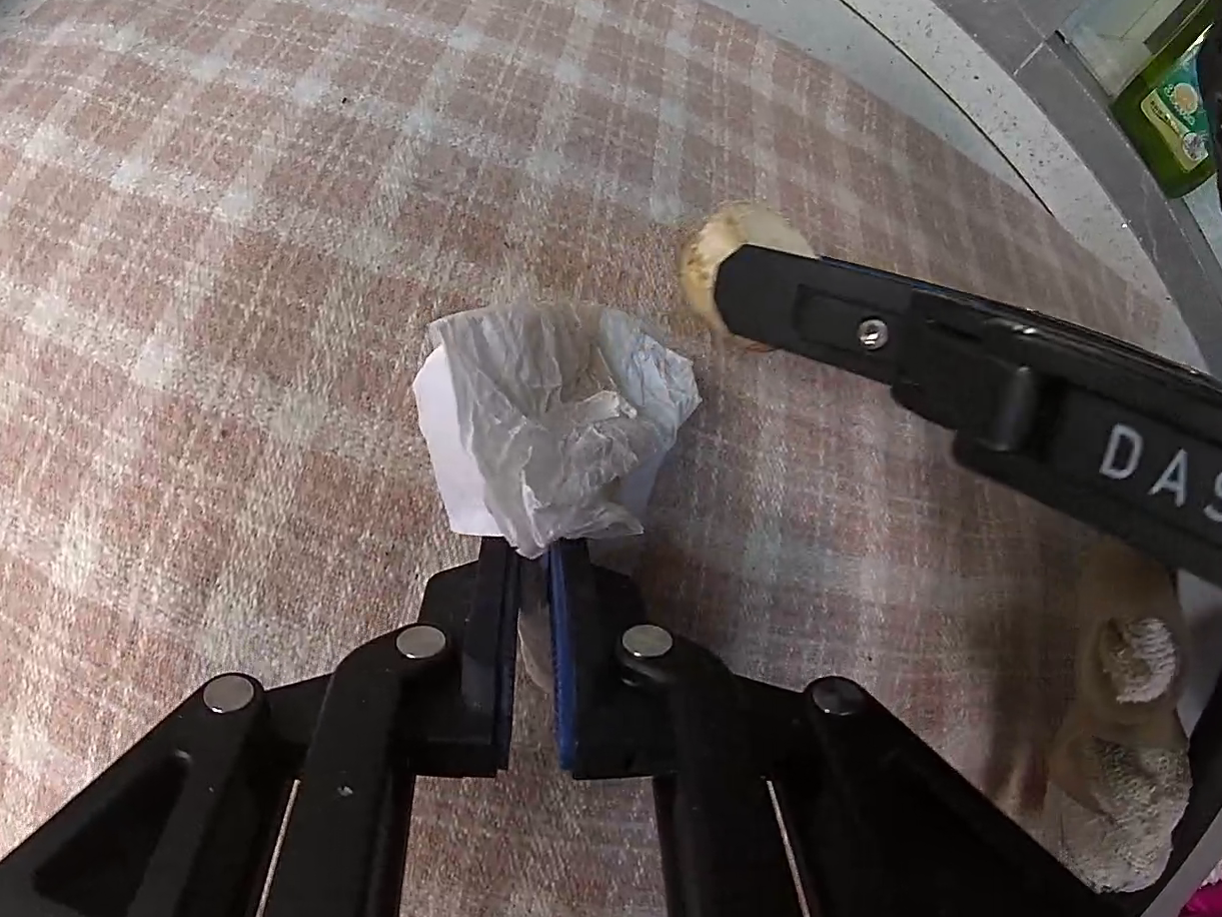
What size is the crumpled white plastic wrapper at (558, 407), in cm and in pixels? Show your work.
Physical span ≈ 4.4 cm
Edge pixels: (537, 303), (586, 538)
Span in pixels = √((586 − 537)² + (538 − 303)²) = 240 px
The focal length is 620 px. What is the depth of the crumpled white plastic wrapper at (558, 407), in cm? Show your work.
Depth = focal length × physical span ÷ span in pixels = 620 × 4.4 ÷ 240 = 11.4 cm
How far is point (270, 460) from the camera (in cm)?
12.5
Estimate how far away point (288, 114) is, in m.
0.164
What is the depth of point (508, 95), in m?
0.188
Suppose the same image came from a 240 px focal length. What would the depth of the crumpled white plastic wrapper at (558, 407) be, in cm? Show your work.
Depth = focal length × physical span ÷ span in pixels = 240 × 4.4 ÷ 240 = 4.4 cm
